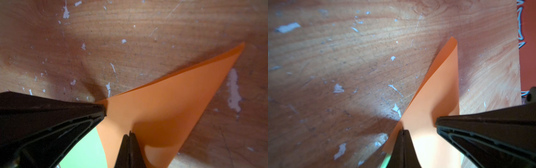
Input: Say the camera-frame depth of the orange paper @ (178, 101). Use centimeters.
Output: 9.0
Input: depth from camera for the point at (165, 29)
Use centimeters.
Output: 8.7
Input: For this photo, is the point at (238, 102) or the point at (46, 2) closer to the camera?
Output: point at (238, 102)
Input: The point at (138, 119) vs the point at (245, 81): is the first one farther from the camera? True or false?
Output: True
